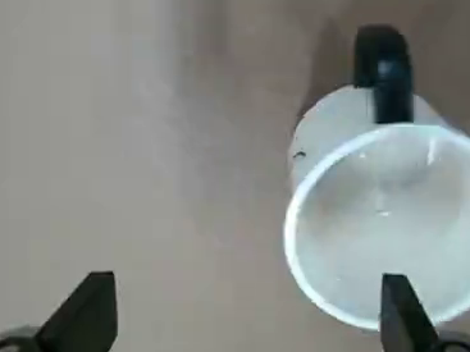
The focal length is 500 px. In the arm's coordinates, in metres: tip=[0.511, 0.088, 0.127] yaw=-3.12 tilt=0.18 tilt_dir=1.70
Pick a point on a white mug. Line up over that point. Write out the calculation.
White mug: at (398, 193)
Going straight down, the gripper lands at: (261, 146)
Error right in the image ~ 0.078 m
Error up in the image ~ -0.030 m
Image right, in the arm's axes = (cos(yaw), sin(yaw)) = (cos(-3.12), sin(-3.12)) = (-1.000, -0.022)
Image up, in the arm's axes = (-sin(yaw), cos(yaw)) = (0.022, -1.000)
Move = error right * image right + error up * image up = 0.078 * (-1.000, -0.022) + (-0.030) * (0.022, -1.000) = (-0.079, 0.028) m
New position = tip + move = (0.511, 0.088) + (-0.079, 0.028) = (0.432, 0.116) m
Length of the move = sqrt((-0.079)**2 + 0.028**2) = 0.084 m
Lined up before the move (within 0.02 m)? 0.084 >= 0.02, so no
